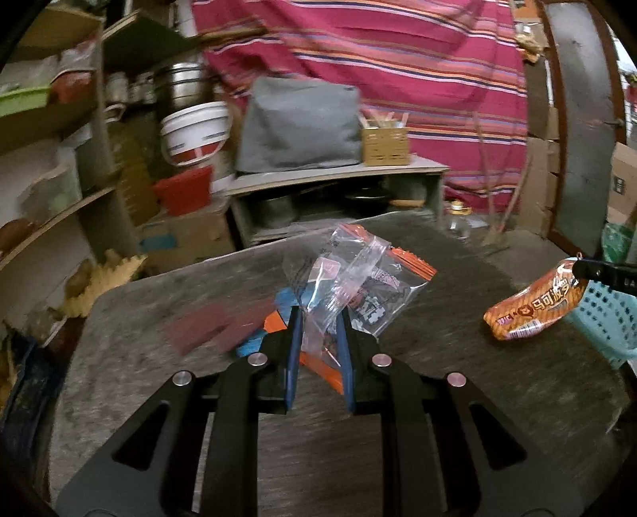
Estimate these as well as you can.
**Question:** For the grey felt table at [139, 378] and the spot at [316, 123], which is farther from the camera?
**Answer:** The spot at [316, 123] is the farther one.

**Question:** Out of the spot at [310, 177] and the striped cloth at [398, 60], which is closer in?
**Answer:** The spot at [310, 177] is closer to the camera.

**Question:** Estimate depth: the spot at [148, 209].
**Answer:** 78.4cm or so.

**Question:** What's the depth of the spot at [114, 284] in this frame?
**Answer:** It's about 53.9cm away.

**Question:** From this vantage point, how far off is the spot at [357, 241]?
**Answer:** About 15.1cm from the camera.

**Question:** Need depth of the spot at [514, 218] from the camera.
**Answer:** The depth is 132.1cm.

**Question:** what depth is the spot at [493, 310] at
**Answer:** Somewhere near 21.1cm.

